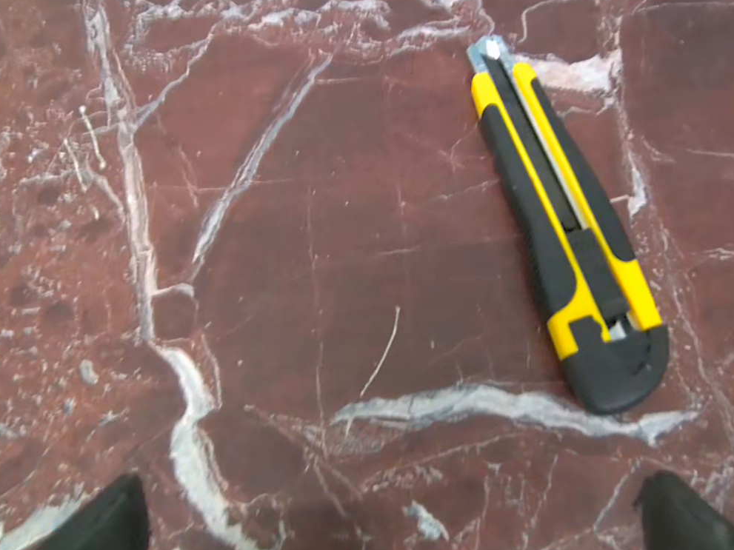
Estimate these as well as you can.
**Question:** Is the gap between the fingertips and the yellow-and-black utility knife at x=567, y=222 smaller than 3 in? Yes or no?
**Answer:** No

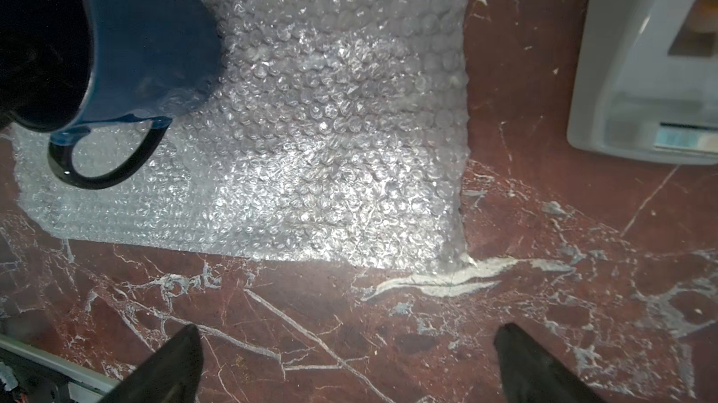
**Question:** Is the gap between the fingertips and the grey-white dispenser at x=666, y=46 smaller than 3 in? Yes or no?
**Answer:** No

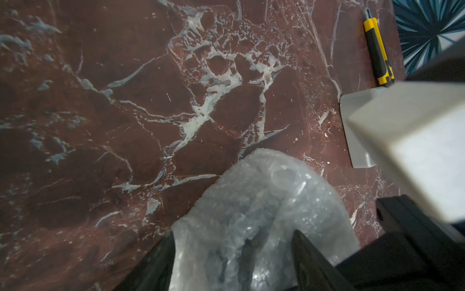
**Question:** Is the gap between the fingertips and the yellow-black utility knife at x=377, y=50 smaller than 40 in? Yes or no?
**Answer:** Yes

